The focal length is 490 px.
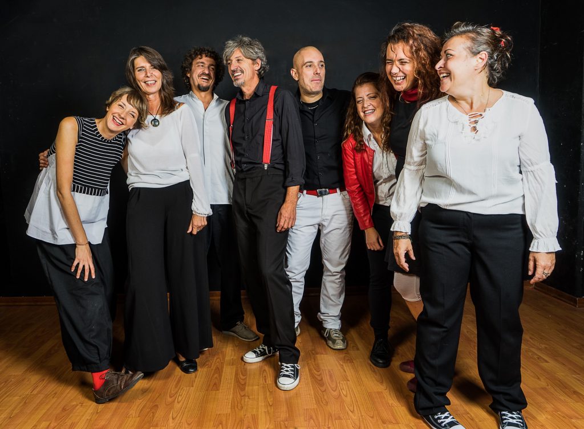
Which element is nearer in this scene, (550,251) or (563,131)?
(550,251)

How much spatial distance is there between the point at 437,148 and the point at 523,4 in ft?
9.00

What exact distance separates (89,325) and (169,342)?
43cm

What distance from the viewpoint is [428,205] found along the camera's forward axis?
2.05 m

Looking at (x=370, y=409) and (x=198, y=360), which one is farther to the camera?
(x=198, y=360)

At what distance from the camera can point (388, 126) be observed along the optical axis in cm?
249

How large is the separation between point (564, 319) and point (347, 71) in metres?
2.38

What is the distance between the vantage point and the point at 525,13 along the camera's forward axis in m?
3.90

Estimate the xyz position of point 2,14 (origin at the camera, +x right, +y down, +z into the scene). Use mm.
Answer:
(-2167, -1499, 3635)

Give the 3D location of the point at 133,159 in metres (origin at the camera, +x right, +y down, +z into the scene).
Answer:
(-0.81, -0.28, 2.48)

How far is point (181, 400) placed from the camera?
2.37m

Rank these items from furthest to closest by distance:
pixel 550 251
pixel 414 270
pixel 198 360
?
pixel 198 360
pixel 414 270
pixel 550 251

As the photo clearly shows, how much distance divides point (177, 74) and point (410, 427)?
2.96m

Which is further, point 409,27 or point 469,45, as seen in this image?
point 409,27

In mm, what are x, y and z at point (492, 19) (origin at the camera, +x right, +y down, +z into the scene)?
(1597, -1558, 3867)

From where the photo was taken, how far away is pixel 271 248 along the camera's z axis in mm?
2545

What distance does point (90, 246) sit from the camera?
2406 mm

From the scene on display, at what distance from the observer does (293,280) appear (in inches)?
115

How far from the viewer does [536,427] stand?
2.05m

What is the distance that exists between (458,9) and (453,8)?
0.04 m

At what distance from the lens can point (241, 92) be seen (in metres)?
2.74

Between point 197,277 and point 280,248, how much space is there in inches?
18.9

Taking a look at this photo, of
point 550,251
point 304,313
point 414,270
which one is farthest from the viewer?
point 304,313
